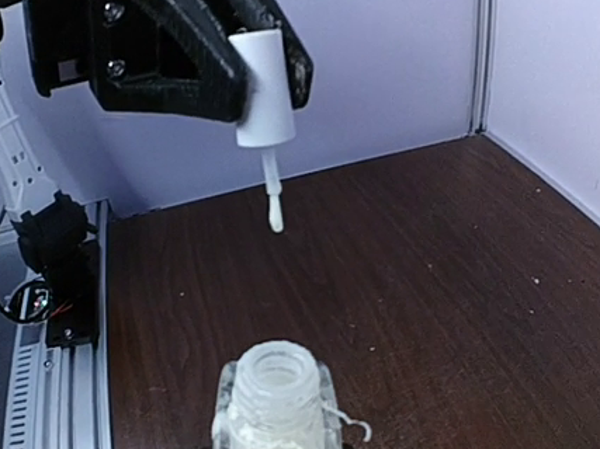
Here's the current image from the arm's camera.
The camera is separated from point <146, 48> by 15.1cm.
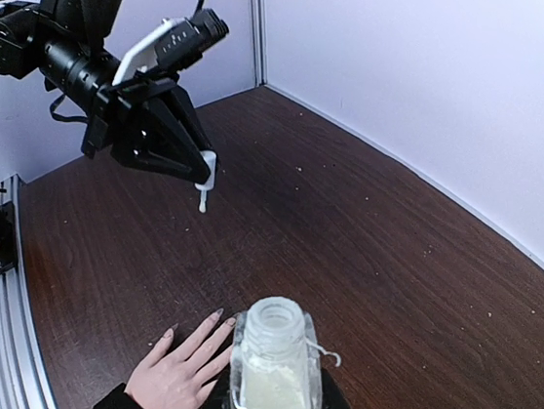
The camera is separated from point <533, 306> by 38.1cm.
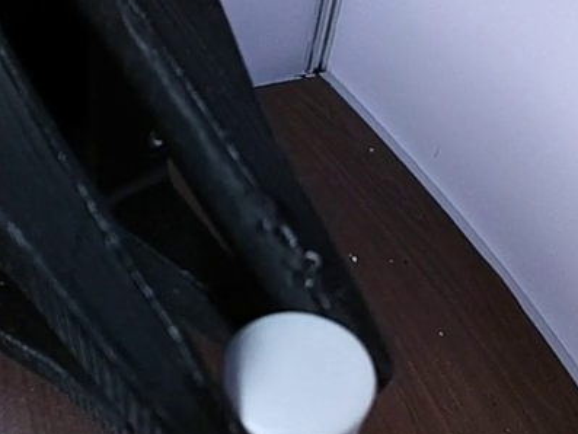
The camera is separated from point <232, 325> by 6.8cm.
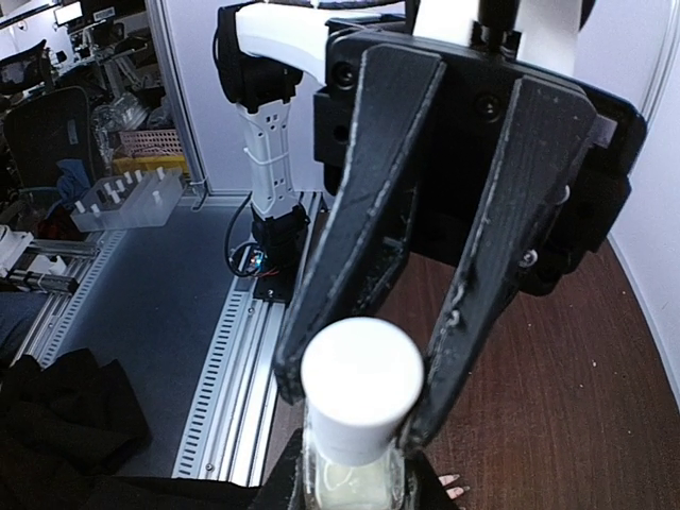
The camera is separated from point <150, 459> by 41.1cm.
